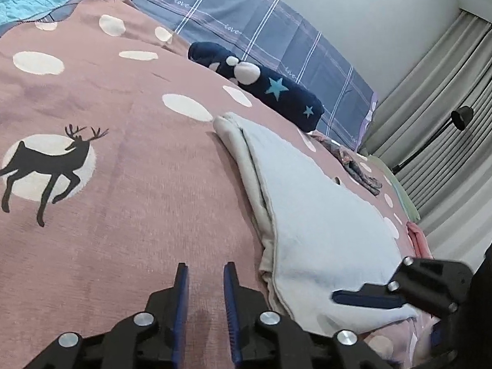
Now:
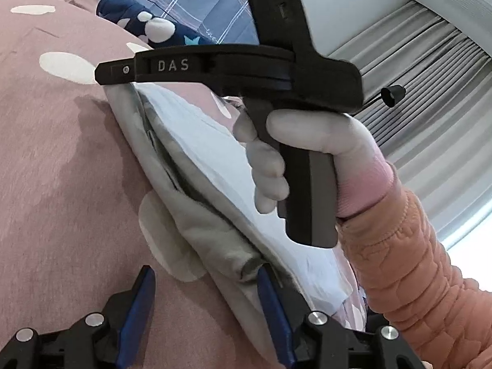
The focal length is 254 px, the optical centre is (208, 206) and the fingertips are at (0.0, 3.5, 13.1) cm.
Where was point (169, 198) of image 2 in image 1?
[258, 211]
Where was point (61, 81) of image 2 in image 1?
[184, 117]
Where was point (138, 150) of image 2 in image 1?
[243, 172]
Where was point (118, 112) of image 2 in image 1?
[229, 144]
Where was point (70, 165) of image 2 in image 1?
[204, 177]
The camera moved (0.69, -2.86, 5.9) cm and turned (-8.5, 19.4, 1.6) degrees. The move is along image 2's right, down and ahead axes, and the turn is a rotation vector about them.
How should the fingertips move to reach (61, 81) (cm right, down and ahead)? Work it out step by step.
Same point in image 1: (184, 117)
Lens distortion: too large to triangulate
Estimated depth ≈ 16.2 cm
Right of the camera ≈ -11.9 cm
Down from the camera ≈ -10.2 cm
From the fingertips = (right, down, depth) - fingertips = (-11.9, -10.2, 16.2) - (0.0, 3.5, 13.1) = (-11.9, -13.7, 3.1) cm
Is that point where the fingertips would close? no
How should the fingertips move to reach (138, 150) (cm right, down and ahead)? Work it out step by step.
Same point in image 1: (243, 172)
Lens distortion: too large to triangulate
Estimated depth ≈ 16.9 cm
Right of the camera ≈ -4.9 cm
Down from the camera ≈ -3.9 cm
From the fingertips = (right, down, depth) - fingertips = (-4.9, -3.9, 16.9) - (0.0, 3.5, 13.1) = (-4.9, -7.4, 3.8) cm
Is that point where the fingertips would close? no
